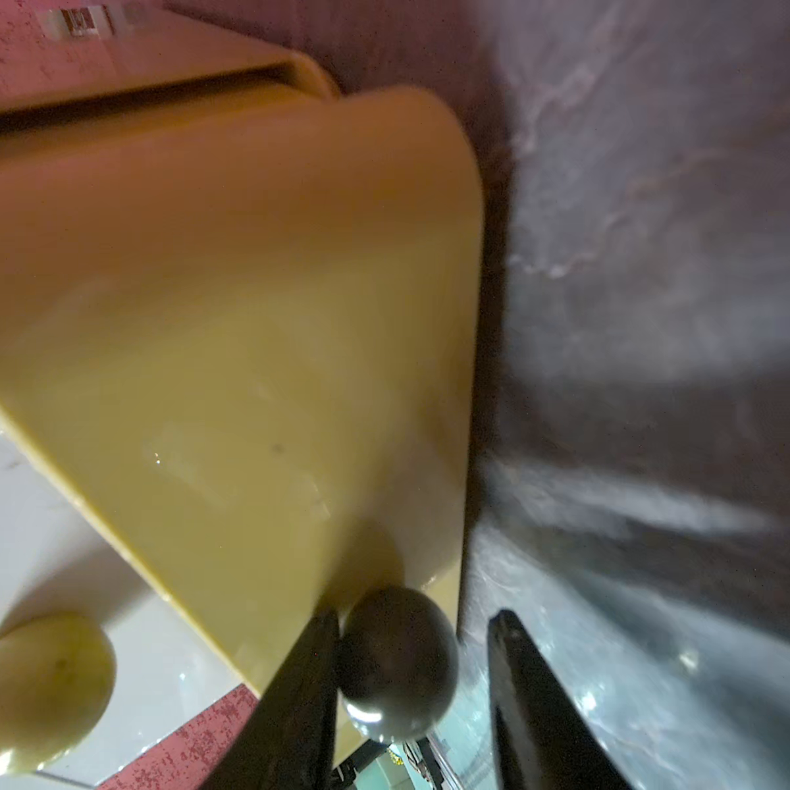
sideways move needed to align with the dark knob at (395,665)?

Left: 0.3 cm

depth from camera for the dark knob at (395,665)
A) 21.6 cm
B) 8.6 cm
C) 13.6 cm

B)

